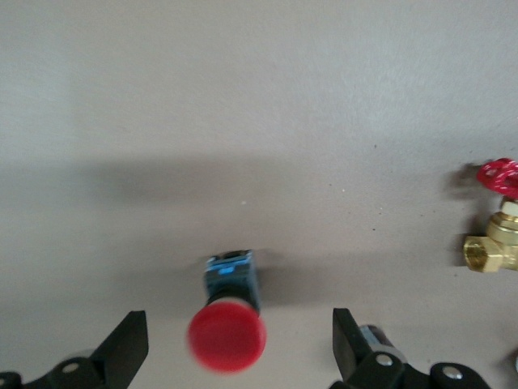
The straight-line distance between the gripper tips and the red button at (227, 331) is 1.7 cm.
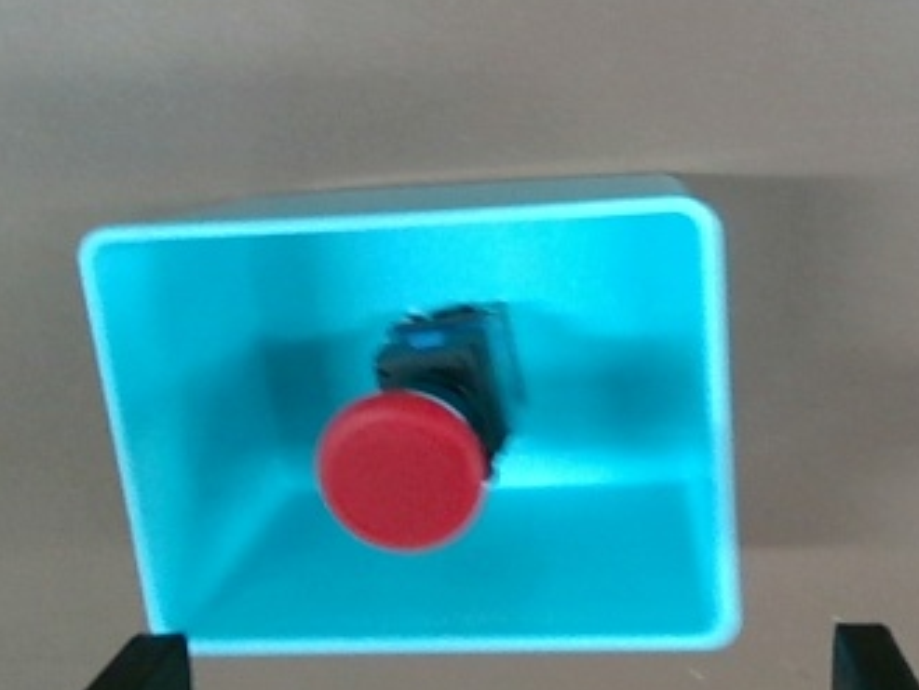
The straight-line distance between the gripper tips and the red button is 8.0 cm.
